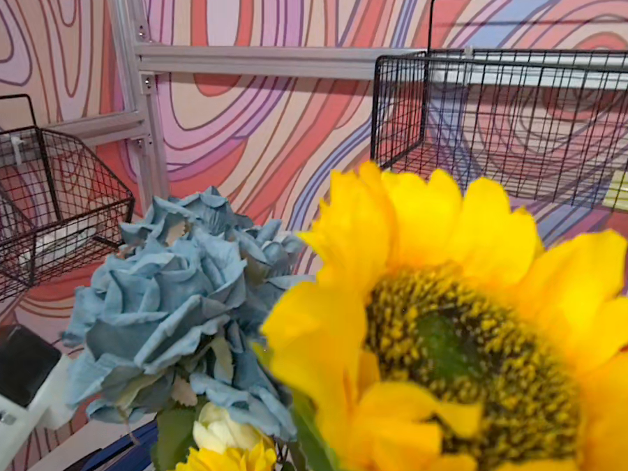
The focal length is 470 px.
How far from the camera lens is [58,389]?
220 mm

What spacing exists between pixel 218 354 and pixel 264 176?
0.513 metres

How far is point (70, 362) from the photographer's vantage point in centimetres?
22.4

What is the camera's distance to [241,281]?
0.744 ft

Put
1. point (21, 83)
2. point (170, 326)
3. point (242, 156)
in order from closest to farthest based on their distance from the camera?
point (170, 326) → point (21, 83) → point (242, 156)

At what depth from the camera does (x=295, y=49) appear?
0.611 m

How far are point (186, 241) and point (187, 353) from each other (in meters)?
0.062

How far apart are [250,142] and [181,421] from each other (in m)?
0.519

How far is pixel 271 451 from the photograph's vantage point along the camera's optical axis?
203 mm

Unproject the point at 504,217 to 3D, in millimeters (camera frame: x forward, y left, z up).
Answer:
(131, -52, 4)

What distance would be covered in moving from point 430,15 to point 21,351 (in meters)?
0.474

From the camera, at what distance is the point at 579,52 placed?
45.3 centimetres

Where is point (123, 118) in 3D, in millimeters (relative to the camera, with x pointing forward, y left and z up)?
(696, 273, 150)

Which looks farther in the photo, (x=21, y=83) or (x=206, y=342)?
(x=21, y=83)

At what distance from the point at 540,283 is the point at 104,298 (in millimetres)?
176

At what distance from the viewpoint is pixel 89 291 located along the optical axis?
21.3 cm

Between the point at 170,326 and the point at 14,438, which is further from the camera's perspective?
the point at 14,438

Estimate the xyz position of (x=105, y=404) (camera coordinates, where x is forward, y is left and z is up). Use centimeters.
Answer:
(19.8, 9.2, -7.0)

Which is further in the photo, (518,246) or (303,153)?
(303,153)

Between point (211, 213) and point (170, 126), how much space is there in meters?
0.503

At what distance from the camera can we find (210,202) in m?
0.290

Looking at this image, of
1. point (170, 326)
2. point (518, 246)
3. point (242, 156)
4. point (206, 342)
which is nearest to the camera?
point (518, 246)

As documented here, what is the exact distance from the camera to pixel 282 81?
64.6 centimetres
